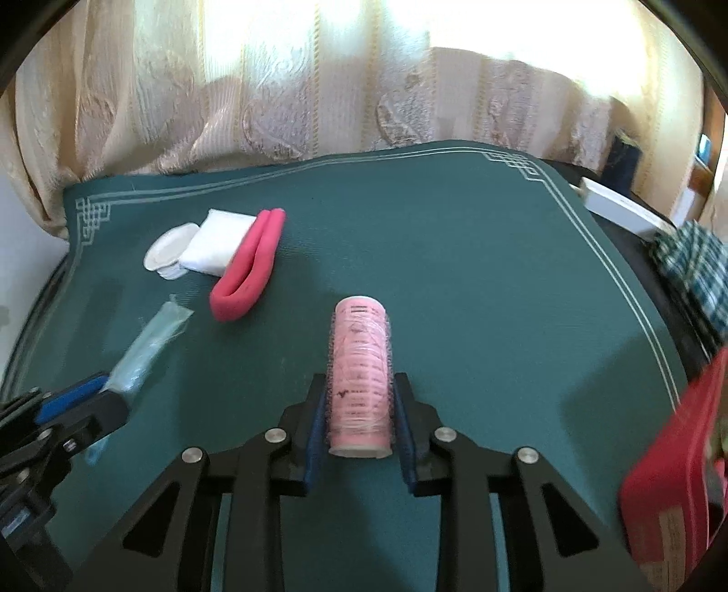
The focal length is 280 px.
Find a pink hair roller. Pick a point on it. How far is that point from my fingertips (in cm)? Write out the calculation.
Where the fingertips would meet: pixel (360, 387), depth ≈ 12.9 cm
Pink hair roller: pixel (360, 364), depth ≈ 10.4 cm
Ahead = object depth - fingertip depth = 10.4 - 12.9 = -2.5 cm
Right of the fingertips ≈ 0.0 cm
Down from the fingertips ≈ -1.6 cm
Distance = √(ahead² + right² + down²) = √((-2.5)² + 0.0² + (-1.6)²) = 3.0 cm
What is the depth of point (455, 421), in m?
0.12
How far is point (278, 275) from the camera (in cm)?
20.0
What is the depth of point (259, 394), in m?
0.14
